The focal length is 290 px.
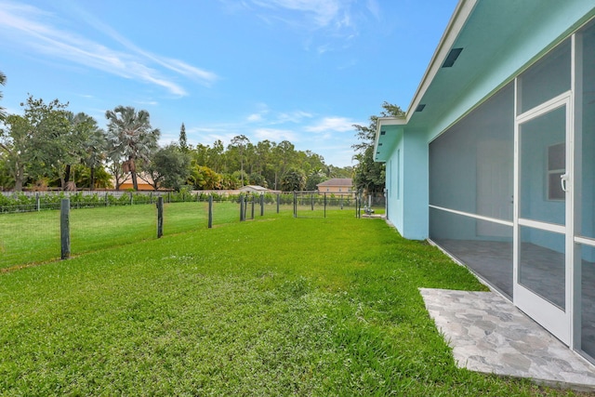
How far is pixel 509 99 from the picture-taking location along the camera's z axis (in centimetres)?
472

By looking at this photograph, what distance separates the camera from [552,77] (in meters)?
2.64

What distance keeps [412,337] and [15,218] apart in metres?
6.43

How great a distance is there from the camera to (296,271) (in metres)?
4.08

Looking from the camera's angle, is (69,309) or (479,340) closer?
(479,340)

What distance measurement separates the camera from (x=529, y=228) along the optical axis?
298cm

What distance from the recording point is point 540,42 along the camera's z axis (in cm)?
239

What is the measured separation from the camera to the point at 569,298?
6.82 feet

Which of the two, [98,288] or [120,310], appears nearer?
[120,310]

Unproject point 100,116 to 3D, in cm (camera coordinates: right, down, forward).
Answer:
(-1991, -828, 2970)

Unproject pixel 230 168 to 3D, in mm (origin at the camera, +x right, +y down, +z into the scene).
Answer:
(-11581, -5112, 50406)

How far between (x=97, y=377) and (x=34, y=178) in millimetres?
32297

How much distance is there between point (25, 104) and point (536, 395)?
31.5m

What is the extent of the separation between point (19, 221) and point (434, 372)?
658cm

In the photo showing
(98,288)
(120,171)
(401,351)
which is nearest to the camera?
(401,351)

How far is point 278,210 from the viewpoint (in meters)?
14.0

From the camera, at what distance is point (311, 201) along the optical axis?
1639 cm

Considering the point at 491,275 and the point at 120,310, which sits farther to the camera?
the point at 491,275

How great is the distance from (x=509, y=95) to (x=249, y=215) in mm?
10045

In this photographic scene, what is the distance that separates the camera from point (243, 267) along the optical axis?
171 inches

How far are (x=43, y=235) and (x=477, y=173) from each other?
29.8ft

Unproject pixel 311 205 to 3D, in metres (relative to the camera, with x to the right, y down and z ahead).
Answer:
(0.80, 0.36, 16.31)

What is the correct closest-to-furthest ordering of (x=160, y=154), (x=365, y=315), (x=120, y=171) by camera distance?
(x=365, y=315), (x=160, y=154), (x=120, y=171)
